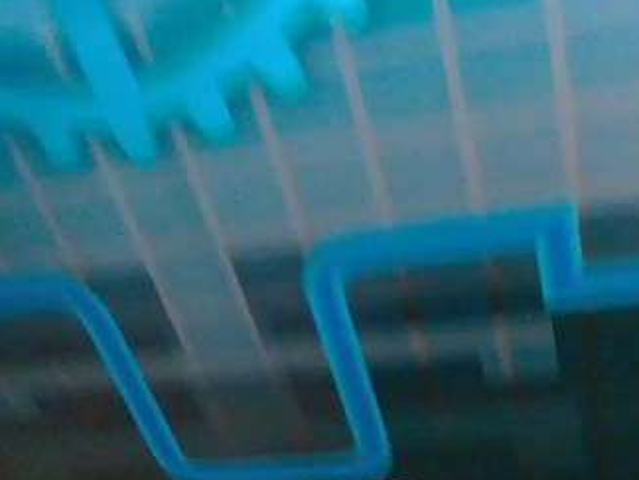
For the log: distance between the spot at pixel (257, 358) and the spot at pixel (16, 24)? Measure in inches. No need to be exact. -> roughly 7 in
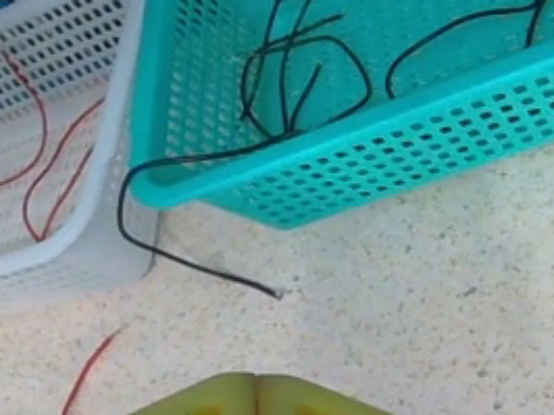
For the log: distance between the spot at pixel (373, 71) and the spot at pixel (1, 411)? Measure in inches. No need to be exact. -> roughly 14 in
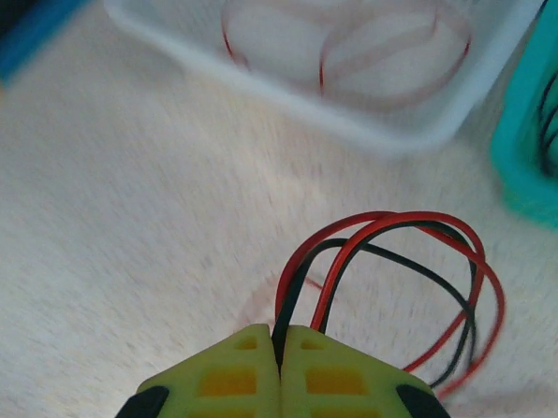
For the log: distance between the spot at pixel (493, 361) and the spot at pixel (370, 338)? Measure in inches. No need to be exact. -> roughly 4 in
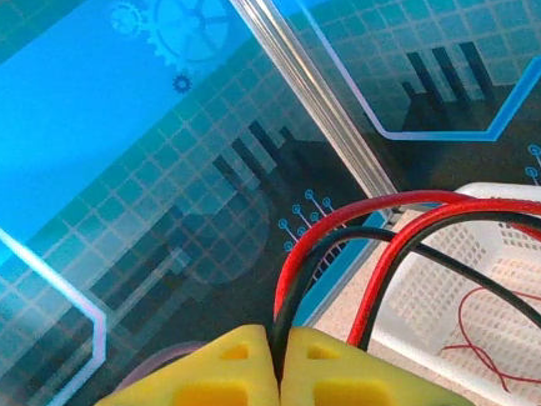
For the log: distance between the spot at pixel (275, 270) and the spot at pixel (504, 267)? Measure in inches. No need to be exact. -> roughly 14 in
